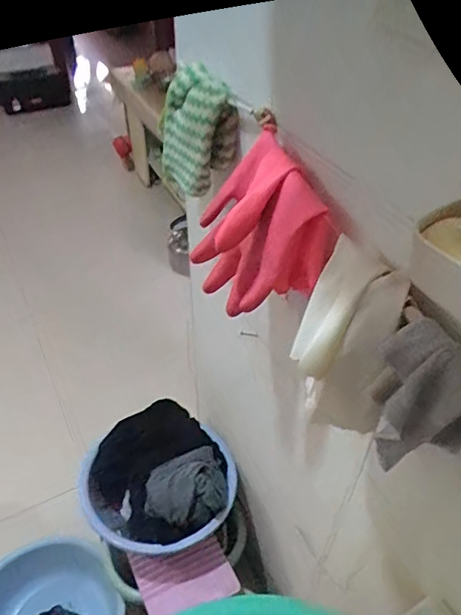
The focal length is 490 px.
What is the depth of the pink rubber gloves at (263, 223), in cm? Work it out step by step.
Opposite edges: (299, 166), (206, 293)
True span ≈ 16.6 cm
Span in pixels = √((299 − 206)² + (293 − 166)²) = 157 px
Distance = focal length × true span ÷ span in pixels = 490 × 16.6 ÷ 157 = 51.8 cm
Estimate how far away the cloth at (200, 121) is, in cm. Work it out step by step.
Opposite edges: (199, 63), (199, 197)
True span ≈ 17.1 cm
Span in pixels = 197 − 63 = 134 px
Distance = focal length × true span ÷ span in pixels = 490 × 17.1 ÷ 134 = 62.5 cm
